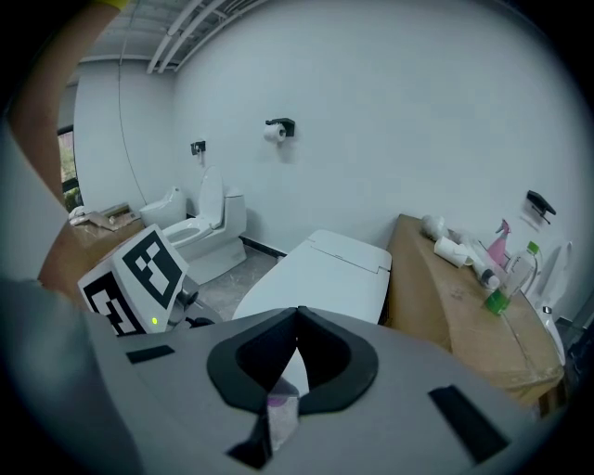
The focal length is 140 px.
Query: distance pixel [374, 145] and the lid at [325, 275]
Tell me briefly.
Result: distance from pixel [374, 145] to the lid at [325, 275] is roughly 696 mm
Query: Assess if pixel [287, 284] is at a larger distance from the camera than pixel [211, 186].
Result: no
Query: What is the depth value of pixel [356, 229]? Tell me briefly.
Result: The estimated depth of pixel [356, 229] from the camera is 834 mm.
